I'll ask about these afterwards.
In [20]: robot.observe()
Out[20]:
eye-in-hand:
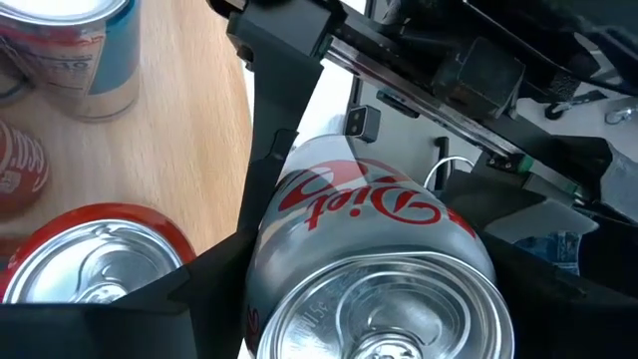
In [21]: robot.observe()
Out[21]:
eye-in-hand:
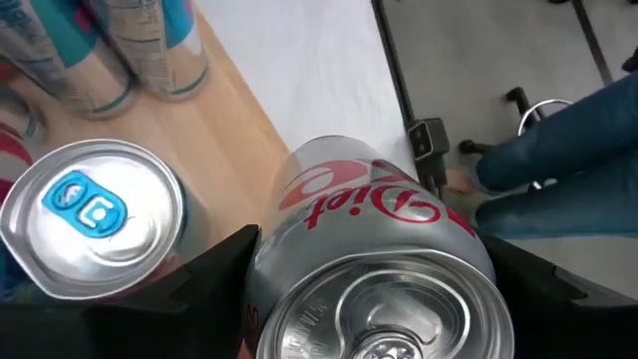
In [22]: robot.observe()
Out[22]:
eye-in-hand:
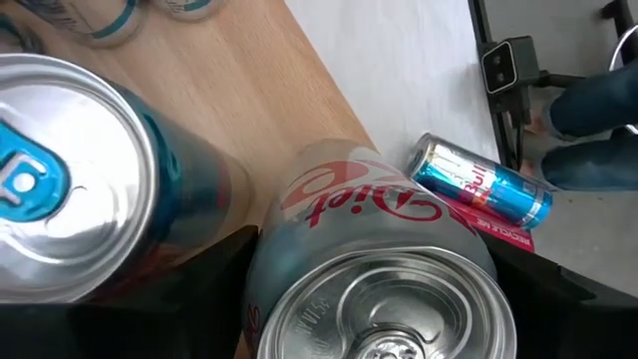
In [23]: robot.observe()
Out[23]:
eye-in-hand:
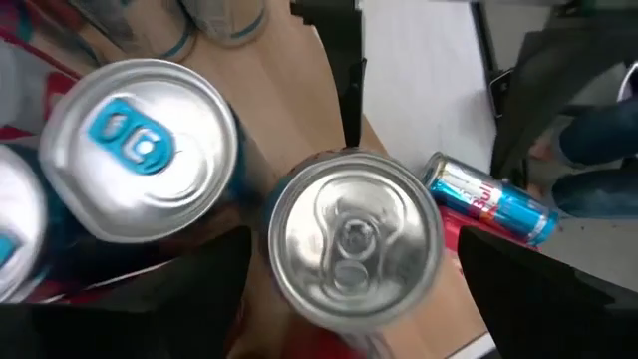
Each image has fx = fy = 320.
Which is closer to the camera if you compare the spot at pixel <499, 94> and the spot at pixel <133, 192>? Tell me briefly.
The spot at pixel <133, 192>, I think.

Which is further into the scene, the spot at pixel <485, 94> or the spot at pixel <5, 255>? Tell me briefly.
The spot at pixel <485, 94> lies farther out.

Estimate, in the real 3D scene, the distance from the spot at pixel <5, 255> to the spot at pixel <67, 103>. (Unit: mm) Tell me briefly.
Somewhere around 45 mm.

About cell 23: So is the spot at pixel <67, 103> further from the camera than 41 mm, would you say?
Yes

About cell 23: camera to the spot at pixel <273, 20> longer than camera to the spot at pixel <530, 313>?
Yes

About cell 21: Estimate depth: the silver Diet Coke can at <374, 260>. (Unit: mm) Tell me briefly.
64 mm or so.

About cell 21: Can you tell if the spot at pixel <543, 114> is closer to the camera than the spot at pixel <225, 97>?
No

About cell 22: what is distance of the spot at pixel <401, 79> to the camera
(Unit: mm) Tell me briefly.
356 mm or so.

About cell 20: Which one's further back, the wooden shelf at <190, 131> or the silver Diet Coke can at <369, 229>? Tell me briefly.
Farther: the wooden shelf

